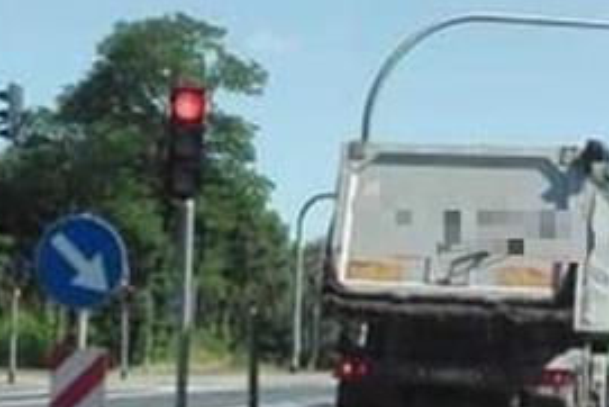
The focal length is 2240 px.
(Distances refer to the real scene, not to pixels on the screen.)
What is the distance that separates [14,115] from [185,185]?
2513cm

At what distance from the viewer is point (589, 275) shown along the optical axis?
88.7 ft

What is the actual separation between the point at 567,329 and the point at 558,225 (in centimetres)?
141

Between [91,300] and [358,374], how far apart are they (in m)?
7.46

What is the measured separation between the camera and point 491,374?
2655 centimetres

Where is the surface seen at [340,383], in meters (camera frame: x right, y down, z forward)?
(0.44, 2.20, 27.51)

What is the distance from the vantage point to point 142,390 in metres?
53.0

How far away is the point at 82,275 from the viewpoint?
20.2m

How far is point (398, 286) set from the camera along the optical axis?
1049 inches

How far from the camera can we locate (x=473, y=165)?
2716 centimetres

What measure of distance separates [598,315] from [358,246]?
355cm

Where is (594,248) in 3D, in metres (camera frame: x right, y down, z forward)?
(3.50, 0.55, 27.44)

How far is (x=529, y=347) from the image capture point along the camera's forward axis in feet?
87.5

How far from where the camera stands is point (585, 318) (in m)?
26.8

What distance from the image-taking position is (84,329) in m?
22.1

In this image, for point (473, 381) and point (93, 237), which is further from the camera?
point (473, 381)

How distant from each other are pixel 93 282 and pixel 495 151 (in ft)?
27.3

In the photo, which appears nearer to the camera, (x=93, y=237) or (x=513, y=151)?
(x=93, y=237)

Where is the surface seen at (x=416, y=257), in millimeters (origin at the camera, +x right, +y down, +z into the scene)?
(1331, 641, 26775)

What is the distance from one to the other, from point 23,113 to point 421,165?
2411 centimetres
